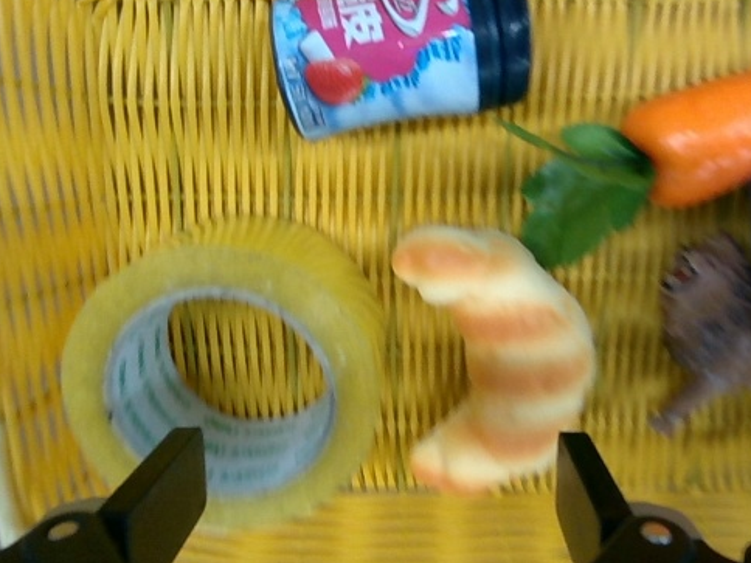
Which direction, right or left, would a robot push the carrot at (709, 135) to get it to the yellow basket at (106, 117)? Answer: Left.
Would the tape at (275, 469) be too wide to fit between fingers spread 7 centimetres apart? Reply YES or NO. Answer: YES.
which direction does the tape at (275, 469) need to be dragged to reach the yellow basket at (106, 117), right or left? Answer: Left.
